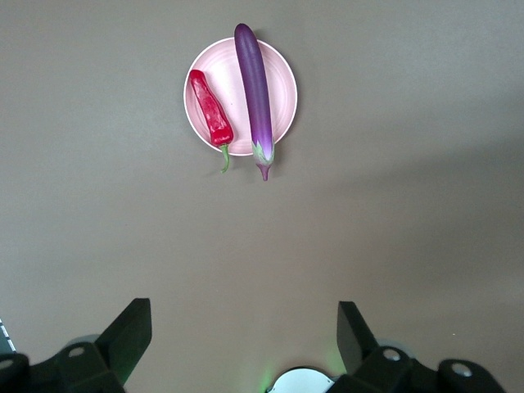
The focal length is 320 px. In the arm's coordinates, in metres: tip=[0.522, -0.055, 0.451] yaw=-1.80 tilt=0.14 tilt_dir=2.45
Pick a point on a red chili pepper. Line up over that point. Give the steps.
Red chili pepper: at (219, 126)
Going straight down, the gripper lands at: (274, 181)
Gap right in the picture ~ -0.093 m
Gap up in the picture ~ 0.104 m
Picture right, in the arm's axes = (cos(yaw), sin(yaw)) = (cos(-1.80), sin(-1.80)) = (-0.227, -0.974)
Picture up, in the arm's axes = (-sin(yaw), cos(yaw)) = (0.974, -0.227)
Move = gap right * picture right + gap up * picture up = -0.093 * (-0.227, -0.974) + 0.104 * (0.974, -0.227) = (0.122, 0.067) m
Goal = tip + move = (0.522, -0.055) + (0.122, 0.067) = (0.644, 0.012) m
Distance to move = sqrt(0.122**2 + 0.067**2) = 0.139 m
Lined up before moving (within 0.02 m)? 0.139 >= 0.02, so no
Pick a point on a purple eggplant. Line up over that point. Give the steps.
Purple eggplant: at (246, 44)
Going straight down, the gripper lands at: (274, 181)
Gap right in the picture ~ -0.038 m
Gap up in the picture ~ 0.226 m
Picture right, in the arm's axes = (cos(yaw), sin(yaw)) = (cos(-1.80), sin(-1.80)) = (-0.227, -0.974)
Picture up, in the arm's axes = (-sin(yaw), cos(yaw)) = (0.974, -0.227)
Move = gap right * picture right + gap up * picture up = -0.038 * (-0.227, -0.974) + 0.226 * (0.974, -0.227) = (0.229, -0.014) m
Goal = tip + move = (0.522, -0.055) + (0.229, -0.014) = (0.751, -0.069) m
Distance to move = sqrt(0.229**2 + (-0.014)**2) = 0.229 m
Lined up before moving (within 0.02 m)? 0.229 >= 0.02, so no
